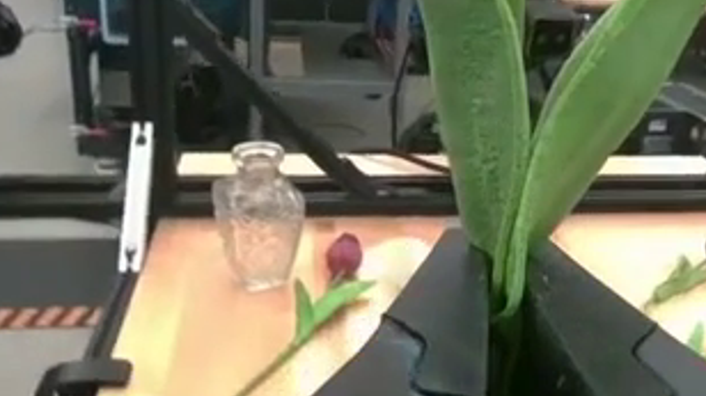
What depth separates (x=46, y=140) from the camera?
3118mm

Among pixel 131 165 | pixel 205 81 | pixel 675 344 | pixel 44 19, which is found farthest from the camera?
pixel 44 19

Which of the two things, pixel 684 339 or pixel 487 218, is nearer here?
pixel 487 218

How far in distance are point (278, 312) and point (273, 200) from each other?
0.320 feet

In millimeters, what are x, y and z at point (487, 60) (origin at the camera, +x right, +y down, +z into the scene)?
(18, -18, 95)

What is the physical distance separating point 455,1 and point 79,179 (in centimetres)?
82.0

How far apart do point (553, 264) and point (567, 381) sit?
0.077ft

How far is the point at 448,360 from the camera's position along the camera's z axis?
0.067 m

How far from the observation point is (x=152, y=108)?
2.514 ft

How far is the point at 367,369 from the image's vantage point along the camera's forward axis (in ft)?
0.216

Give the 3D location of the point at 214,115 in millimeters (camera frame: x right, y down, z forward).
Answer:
(-552, -338, 3045)

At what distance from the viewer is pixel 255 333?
0.638m

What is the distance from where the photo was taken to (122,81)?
2.863 metres

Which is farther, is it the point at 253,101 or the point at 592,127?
the point at 253,101

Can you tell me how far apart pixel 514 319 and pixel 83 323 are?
212.3cm

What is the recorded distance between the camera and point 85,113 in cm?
288.7

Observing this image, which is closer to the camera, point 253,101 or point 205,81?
point 253,101

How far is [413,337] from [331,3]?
146.59 inches

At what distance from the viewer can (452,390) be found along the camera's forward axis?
0.203 feet

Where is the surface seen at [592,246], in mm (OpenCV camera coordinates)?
(260, 52, 789)

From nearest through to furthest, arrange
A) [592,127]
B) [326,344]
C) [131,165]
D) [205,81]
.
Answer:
[592,127], [326,344], [131,165], [205,81]

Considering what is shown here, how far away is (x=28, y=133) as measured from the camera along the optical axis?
3.193 m

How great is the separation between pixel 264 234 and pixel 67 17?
234.4cm
